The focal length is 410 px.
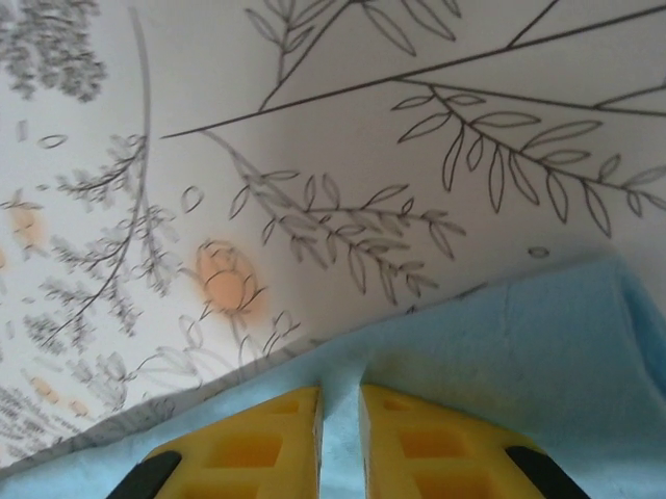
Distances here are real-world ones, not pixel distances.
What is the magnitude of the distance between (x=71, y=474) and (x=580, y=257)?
0.791 ft

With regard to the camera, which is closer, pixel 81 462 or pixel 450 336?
pixel 450 336

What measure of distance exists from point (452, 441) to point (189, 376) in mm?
80

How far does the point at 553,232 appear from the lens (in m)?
0.062

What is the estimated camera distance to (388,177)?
0.068m

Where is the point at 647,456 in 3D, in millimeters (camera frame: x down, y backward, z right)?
(36, -69, 53)

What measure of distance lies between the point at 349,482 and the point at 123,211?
9.3 cm

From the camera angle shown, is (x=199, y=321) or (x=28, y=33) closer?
(x=28, y=33)

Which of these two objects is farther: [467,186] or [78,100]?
[78,100]

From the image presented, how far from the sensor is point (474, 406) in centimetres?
7.9

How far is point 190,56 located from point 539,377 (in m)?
0.083

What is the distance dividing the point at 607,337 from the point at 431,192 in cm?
3.6

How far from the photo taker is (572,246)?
0.062 metres

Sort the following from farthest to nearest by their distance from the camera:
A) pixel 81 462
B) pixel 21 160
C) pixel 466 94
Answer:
pixel 81 462, pixel 21 160, pixel 466 94

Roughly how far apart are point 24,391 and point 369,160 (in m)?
0.192

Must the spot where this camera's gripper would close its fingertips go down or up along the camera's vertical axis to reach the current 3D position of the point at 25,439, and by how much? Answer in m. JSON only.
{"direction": "down", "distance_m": 0.061}

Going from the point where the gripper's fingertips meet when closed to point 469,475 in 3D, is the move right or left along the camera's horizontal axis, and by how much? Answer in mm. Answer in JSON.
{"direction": "right", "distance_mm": 18}

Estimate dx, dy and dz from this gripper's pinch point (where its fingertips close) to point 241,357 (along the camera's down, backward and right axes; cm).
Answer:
(-0.8, -1.2, -2.6)

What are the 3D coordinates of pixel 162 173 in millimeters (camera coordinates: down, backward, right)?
(-16, -86, -37)

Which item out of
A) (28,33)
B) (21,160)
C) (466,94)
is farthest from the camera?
(21,160)

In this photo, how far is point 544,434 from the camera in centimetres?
7.5

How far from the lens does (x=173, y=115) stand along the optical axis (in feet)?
0.255

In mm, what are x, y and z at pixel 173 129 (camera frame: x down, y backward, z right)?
(-23, -79, -32)

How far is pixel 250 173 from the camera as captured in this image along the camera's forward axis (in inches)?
3.05

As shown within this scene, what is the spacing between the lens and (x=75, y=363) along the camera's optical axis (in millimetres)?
144

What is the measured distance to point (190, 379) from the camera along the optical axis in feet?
0.393

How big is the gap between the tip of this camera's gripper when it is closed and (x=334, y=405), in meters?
0.003
